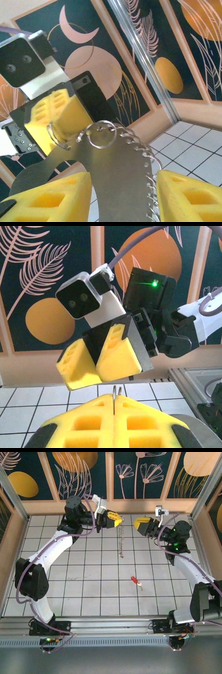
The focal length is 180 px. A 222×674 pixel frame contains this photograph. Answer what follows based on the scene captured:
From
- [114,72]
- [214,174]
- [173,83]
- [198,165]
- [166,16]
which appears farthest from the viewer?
[114,72]

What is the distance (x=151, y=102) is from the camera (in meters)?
0.895

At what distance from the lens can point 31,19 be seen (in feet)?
2.366

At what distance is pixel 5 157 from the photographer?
2.456 ft

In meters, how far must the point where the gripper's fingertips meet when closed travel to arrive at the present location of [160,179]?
0.019

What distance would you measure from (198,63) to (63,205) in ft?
2.099

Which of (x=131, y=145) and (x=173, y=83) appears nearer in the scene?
(x=131, y=145)

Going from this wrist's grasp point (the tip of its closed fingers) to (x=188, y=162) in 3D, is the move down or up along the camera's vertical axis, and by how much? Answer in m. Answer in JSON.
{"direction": "down", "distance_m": 0.136}

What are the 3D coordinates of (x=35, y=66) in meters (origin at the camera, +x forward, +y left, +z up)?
(0.197, 0.079, 0.047)

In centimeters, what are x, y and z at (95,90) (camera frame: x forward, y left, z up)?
(22.2, 1.8, 2.5)

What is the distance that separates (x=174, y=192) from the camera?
6.6 centimetres

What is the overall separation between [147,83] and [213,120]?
0.339 meters

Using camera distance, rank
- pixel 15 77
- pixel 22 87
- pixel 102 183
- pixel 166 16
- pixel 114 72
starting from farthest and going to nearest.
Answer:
1. pixel 114 72
2. pixel 166 16
3. pixel 22 87
4. pixel 15 77
5. pixel 102 183

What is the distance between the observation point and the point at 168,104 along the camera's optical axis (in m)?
0.894

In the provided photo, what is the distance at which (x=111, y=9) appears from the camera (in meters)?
0.797

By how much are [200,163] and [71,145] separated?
0.545m

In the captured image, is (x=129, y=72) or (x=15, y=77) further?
(x=129, y=72)

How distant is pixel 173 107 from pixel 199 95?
22.9 cm

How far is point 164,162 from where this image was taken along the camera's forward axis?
26.24 inches

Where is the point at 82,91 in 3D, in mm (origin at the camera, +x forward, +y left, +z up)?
(222, 34, 23)

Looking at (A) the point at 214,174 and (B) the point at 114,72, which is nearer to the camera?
(A) the point at 214,174

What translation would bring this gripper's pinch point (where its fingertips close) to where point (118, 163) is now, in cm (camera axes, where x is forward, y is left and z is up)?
(4.3, 0.1, -0.4)

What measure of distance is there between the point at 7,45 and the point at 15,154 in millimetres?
202

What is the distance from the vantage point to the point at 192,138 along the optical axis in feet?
2.277

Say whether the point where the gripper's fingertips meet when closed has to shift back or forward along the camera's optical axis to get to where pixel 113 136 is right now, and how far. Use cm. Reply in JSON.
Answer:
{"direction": "forward", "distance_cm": 4.8}

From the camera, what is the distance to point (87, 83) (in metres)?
0.221

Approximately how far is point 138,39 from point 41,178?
79.4cm
